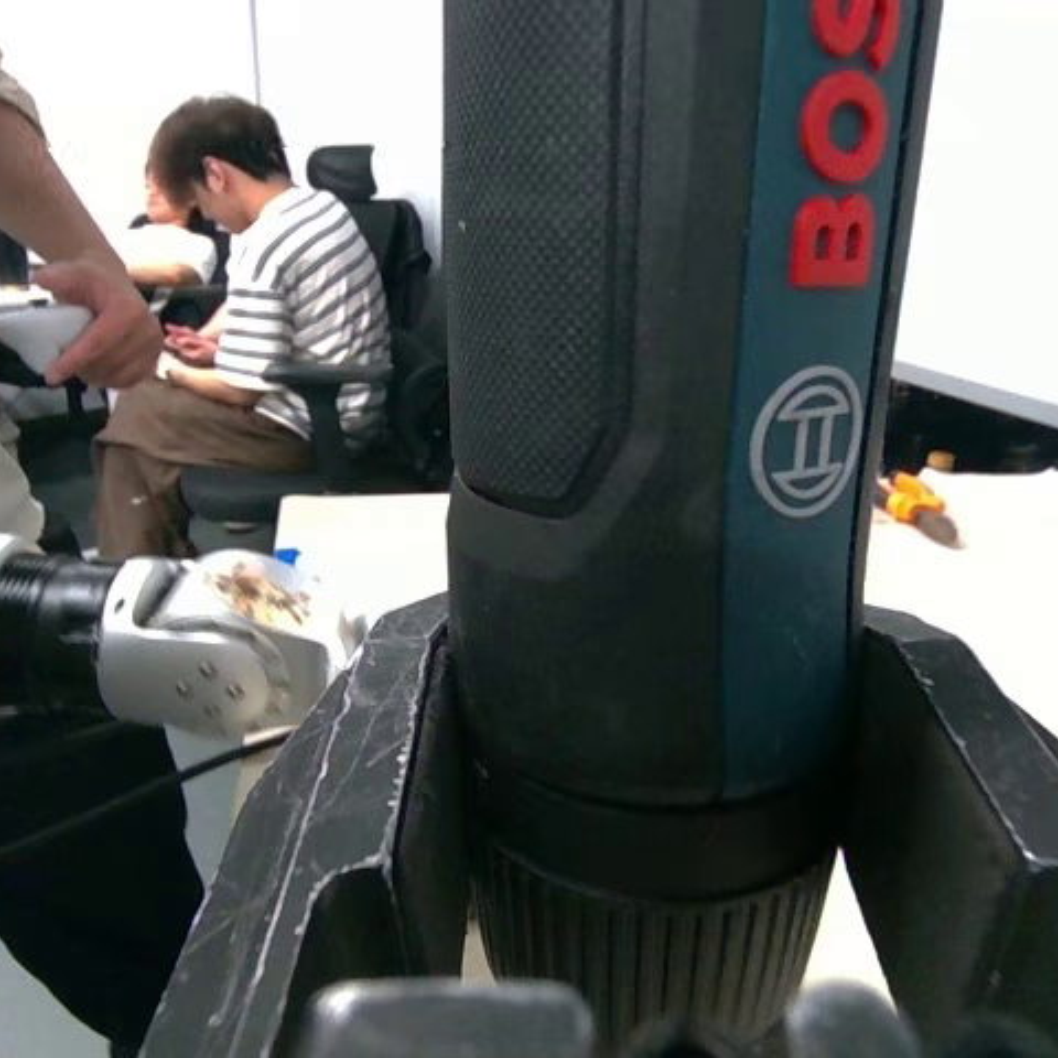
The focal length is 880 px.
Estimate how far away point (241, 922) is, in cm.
5.5
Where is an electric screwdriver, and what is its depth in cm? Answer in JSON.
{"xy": [682, 175], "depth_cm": 5.6}
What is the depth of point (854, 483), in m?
0.066
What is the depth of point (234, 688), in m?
0.290
